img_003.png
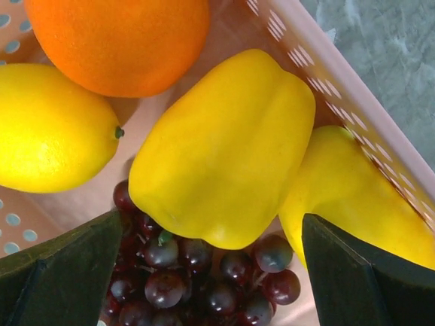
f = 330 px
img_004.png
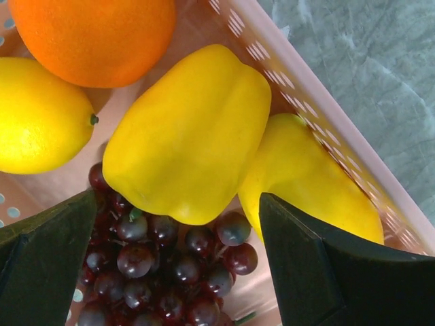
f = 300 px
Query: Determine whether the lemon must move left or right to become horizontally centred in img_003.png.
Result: right
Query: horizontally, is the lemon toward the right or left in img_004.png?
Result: left
